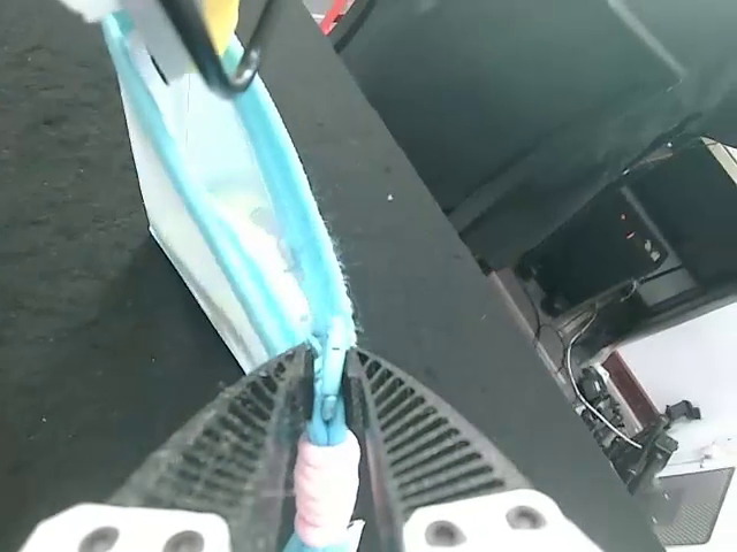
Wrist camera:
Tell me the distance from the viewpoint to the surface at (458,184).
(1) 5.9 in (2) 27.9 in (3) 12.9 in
2
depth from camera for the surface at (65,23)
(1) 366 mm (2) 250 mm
1
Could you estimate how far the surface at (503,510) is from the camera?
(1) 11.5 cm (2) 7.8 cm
2
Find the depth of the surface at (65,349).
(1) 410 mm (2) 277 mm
2
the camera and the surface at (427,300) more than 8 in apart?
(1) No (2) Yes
2
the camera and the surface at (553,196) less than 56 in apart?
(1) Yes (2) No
1
